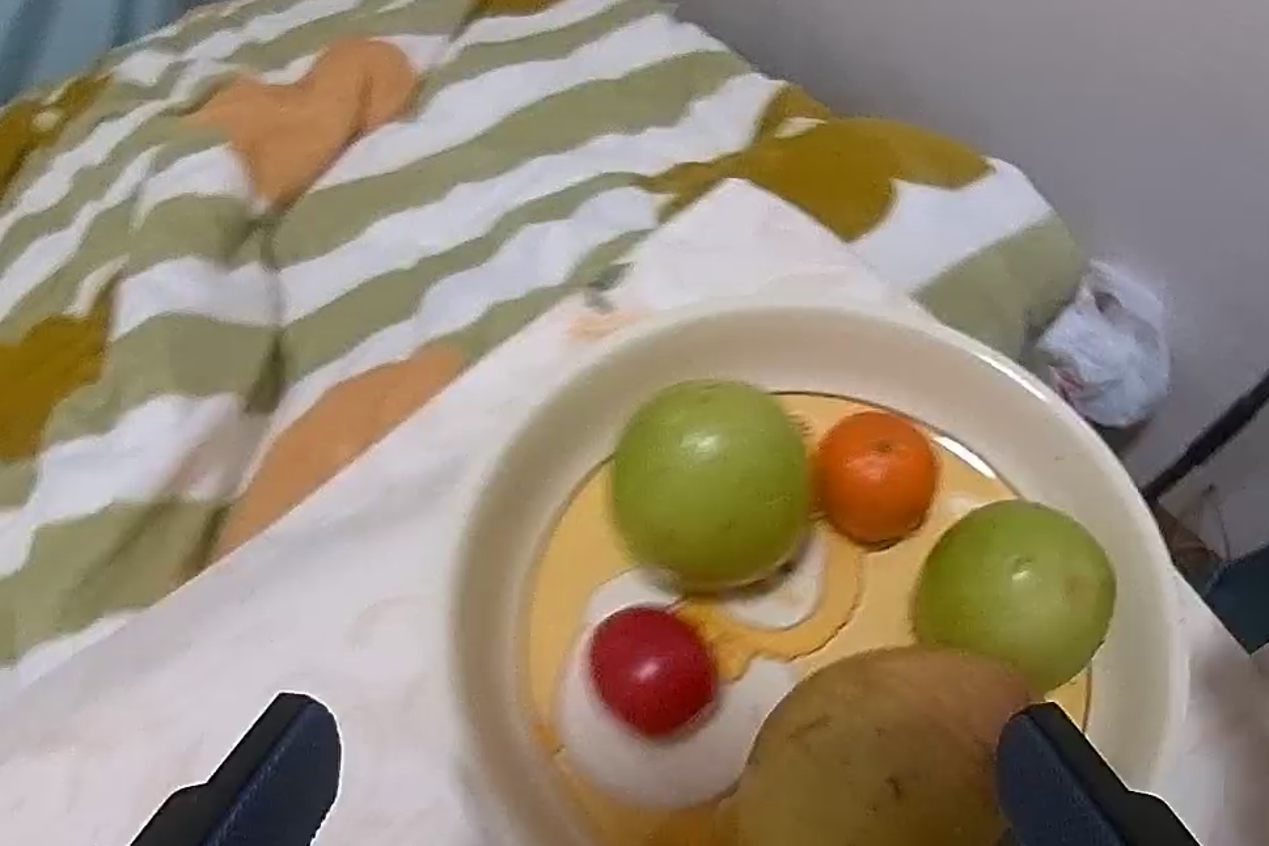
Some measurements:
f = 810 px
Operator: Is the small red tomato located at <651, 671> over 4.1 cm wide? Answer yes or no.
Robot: no
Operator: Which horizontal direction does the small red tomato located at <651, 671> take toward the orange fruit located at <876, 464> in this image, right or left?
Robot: right
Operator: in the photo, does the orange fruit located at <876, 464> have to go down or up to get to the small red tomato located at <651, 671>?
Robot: down
